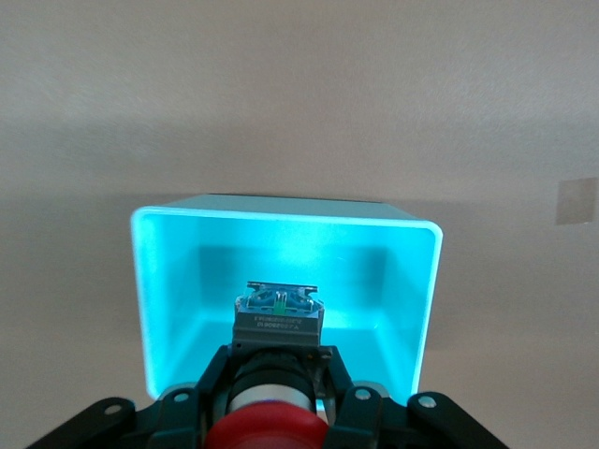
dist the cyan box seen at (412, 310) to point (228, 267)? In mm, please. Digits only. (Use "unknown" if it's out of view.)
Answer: 124
